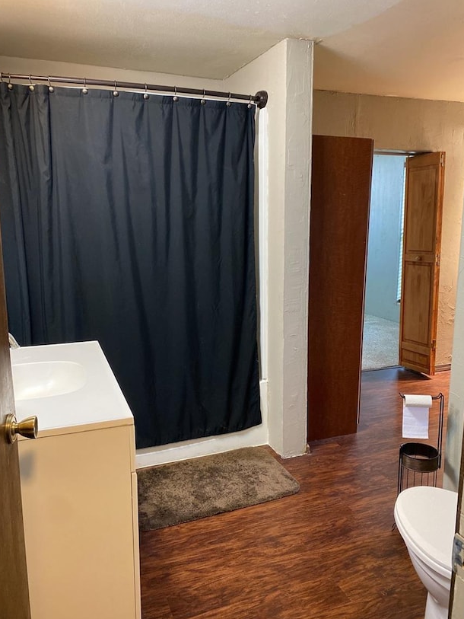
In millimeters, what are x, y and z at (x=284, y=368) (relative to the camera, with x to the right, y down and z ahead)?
(308, 346, 2936)

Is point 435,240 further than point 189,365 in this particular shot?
Yes

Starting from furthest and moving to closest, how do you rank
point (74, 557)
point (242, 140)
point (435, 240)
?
1. point (435, 240)
2. point (242, 140)
3. point (74, 557)

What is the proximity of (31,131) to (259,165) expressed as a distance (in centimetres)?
128

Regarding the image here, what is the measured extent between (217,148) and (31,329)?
1.42 meters

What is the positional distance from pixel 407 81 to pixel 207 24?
1869 millimetres

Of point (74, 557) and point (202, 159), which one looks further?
point (202, 159)

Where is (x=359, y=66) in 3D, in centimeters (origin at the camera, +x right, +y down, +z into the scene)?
(81, -155, 318)

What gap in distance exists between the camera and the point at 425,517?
1634 millimetres

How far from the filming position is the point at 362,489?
266cm

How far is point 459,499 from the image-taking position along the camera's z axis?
0.74 meters

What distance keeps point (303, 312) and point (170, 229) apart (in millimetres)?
903

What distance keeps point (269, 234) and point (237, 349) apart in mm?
724

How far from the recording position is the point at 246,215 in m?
2.92

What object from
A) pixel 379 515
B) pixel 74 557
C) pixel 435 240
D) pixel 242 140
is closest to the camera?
pixel 74 557

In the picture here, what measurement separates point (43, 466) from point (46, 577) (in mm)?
337

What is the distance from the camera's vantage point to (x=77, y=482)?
143 cm

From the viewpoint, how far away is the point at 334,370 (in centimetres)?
321

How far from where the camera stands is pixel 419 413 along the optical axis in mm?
2245

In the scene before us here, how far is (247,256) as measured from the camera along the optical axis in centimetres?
296

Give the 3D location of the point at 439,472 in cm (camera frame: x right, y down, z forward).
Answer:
(120, 94, 287)

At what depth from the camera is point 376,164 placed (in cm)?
684
